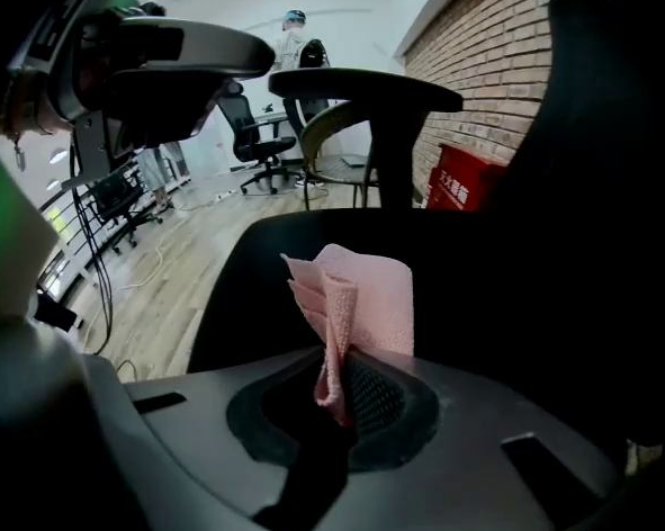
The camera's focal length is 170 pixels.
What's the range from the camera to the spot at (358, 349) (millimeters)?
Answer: around 97 mm
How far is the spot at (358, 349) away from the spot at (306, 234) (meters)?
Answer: around 0.145 m
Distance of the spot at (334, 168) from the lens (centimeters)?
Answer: around 71.2 cm
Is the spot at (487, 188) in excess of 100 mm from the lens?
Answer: yes
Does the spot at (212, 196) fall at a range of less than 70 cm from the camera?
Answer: no
